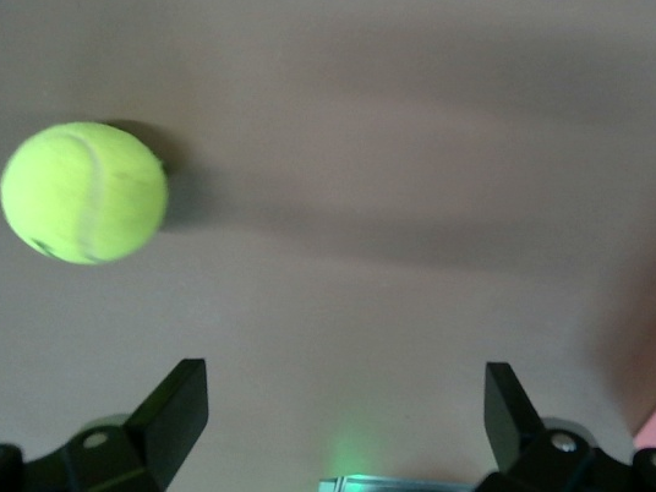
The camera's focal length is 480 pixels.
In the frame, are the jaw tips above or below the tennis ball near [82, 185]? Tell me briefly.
In the frame, the jaw tips are below the tennis ball near [82, 185].
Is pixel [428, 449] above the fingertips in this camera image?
No.
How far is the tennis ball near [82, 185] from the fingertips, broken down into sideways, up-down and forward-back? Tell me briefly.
It's 120 mm to the left, 61 mm up and 51 mm forward.
